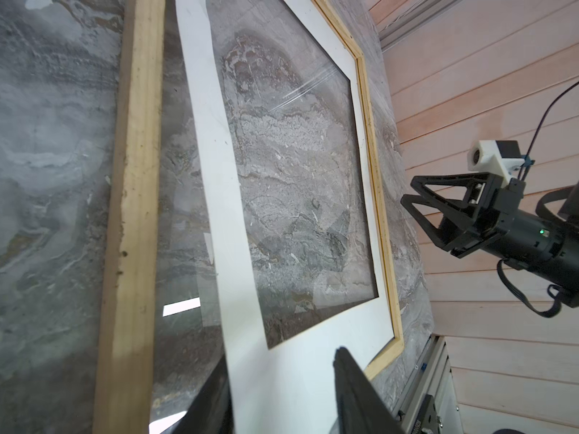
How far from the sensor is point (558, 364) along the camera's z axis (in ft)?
1.583

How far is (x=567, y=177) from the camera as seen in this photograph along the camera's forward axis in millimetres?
479

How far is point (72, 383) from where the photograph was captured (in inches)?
3.67

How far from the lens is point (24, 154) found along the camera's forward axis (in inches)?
3.79

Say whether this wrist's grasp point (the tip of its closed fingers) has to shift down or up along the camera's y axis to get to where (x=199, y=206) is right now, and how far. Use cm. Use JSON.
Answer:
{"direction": "up", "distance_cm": 5.9}

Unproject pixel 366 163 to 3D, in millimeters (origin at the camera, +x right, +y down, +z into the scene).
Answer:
(115, -75, 372)

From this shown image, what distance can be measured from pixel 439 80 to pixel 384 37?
7.02 inches

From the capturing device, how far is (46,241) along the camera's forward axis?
96mm

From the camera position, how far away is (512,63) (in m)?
0.529

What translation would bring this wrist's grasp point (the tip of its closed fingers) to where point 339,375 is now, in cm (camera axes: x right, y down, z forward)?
(2.0, -0.3, -1.1)

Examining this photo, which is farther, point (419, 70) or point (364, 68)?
point (419, 70)

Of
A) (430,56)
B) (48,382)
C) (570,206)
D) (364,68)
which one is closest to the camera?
(48,382)

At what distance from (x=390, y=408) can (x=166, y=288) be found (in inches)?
12.83

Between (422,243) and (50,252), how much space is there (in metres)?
0.683

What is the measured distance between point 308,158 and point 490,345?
610mm

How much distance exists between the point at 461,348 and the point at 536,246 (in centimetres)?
42.8

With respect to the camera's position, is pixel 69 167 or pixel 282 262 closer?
pixel 69 167

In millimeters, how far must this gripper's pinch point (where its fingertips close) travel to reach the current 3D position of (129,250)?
77

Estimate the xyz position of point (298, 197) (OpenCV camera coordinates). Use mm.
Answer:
(8, -17, 234)

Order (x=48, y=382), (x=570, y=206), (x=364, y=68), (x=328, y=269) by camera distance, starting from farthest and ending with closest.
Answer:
(x=364, y=68), (x=570, y=206), (x=328, y=269), (x=48, y=382)

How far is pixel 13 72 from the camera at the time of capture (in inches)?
3.89

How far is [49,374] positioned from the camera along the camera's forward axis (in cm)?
8.9

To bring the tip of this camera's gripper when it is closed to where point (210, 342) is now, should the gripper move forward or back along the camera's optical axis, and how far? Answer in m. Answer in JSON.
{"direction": "forward", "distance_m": 0.047}

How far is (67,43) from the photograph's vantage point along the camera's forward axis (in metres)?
0.115

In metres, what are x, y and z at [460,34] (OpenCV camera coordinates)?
(0.394, -0.393, 0.581)

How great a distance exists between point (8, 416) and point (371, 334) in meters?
0.287

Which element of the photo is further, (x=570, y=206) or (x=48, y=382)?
(x=570, y=206)
